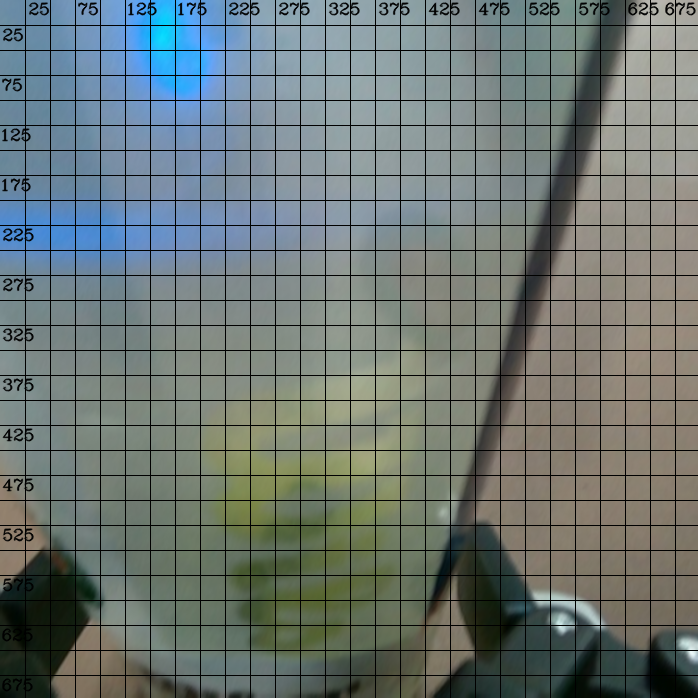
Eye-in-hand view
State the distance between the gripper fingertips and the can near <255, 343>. 65 mm.
